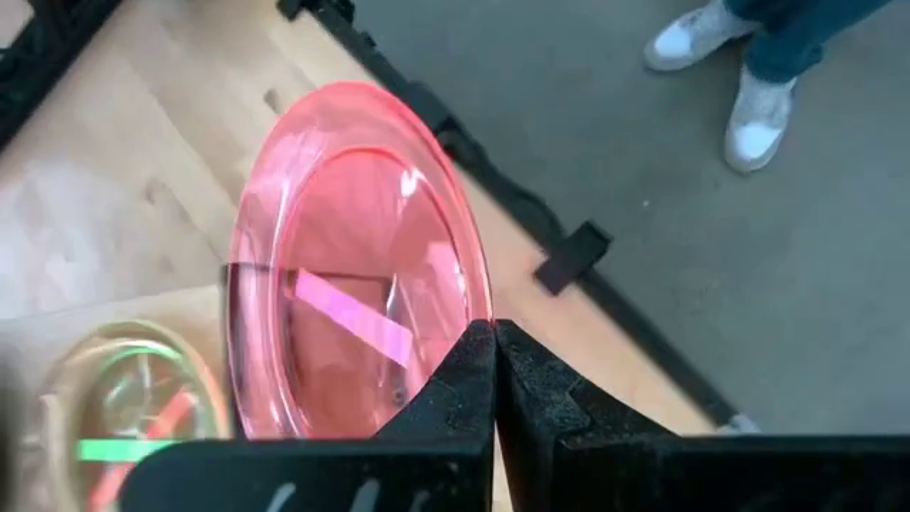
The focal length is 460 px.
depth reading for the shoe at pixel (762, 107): 92.9cm
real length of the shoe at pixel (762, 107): 18.0cm
